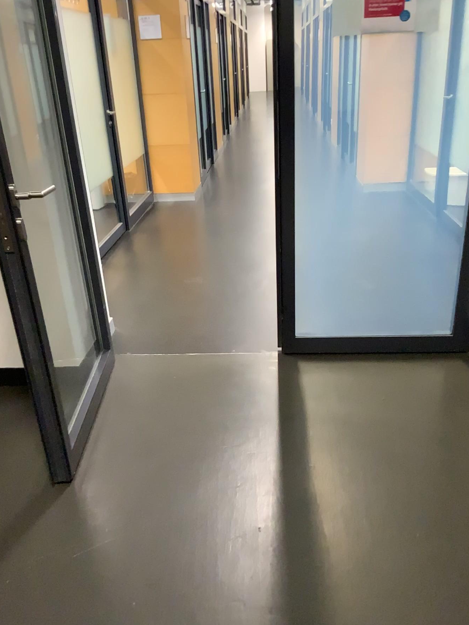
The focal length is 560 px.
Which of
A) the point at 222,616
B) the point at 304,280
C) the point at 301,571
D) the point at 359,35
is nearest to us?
the point at 222,616

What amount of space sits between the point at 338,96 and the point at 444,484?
157cm

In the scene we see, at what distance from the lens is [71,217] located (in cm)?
243

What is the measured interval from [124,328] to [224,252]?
1.43m

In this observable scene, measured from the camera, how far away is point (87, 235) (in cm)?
256

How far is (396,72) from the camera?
225 cm

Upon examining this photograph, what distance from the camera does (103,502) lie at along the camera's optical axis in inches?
76.3

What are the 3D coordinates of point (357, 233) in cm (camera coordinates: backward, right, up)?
(-255, 56, 36)

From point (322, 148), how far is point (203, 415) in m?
1.26

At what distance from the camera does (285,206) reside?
98.7 inches

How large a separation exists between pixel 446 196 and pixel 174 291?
1.84m

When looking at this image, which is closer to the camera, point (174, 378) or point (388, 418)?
point (388, 418)

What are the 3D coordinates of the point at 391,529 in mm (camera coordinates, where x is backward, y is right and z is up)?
(-1775, 497, -686)

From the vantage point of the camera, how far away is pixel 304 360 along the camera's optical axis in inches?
109

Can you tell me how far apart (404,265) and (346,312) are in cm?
36

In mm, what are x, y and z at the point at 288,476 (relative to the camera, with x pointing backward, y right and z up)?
(-2022, 194, -591)

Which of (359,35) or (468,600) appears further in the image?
(359,35)

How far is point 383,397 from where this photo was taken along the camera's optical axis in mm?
2460

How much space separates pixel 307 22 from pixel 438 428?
1697 mm

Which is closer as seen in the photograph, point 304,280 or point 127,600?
point 127,600

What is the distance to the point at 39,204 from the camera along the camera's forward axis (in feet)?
7.64

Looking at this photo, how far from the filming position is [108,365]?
2.72 m

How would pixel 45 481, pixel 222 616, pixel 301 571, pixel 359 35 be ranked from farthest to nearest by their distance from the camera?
pixel 359 35 > pixel 45 481 > pixel 301 571 > pixel 222 616
